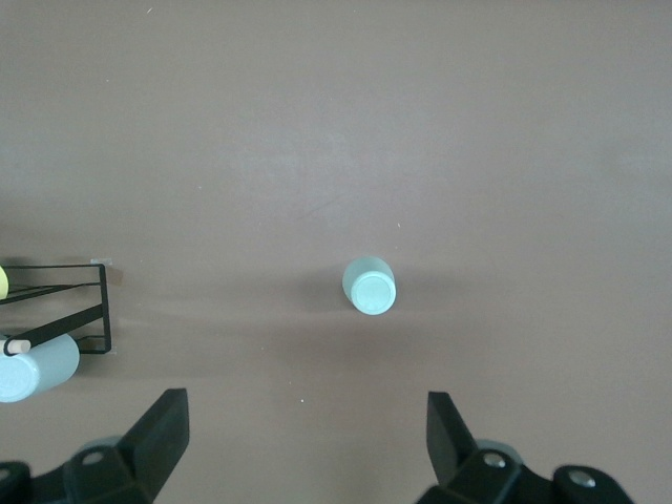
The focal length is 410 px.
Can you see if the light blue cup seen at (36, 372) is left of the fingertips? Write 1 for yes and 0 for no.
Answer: 1
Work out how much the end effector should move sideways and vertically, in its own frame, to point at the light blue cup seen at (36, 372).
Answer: left by 0.318 metres; down by 0.102 metres
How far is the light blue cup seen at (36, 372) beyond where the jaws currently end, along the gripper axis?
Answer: 0.270 metres
